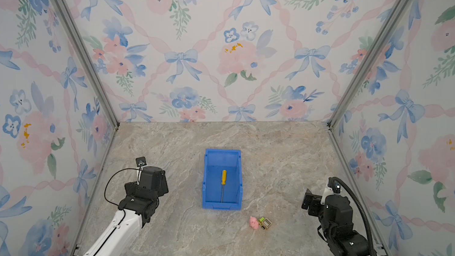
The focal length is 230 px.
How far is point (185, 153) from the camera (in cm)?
110.5
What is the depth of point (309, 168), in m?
1.049
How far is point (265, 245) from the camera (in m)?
0.841
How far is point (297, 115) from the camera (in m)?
1.226
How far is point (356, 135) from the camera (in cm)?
105.8
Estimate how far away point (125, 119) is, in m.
1.250
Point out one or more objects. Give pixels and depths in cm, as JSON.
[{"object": "yellow handled screwdriver", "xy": [224, 174], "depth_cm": 101.0}, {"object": "pink pig toy", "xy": [253, 222], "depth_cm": 86.1}, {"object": "blue plastic bin", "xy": [215, 196], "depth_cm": 95.2}, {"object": "small colourful toy block", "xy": [264, 223], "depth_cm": 85.2}]
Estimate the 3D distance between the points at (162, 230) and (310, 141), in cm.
82.3
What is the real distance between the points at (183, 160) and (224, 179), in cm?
22.0
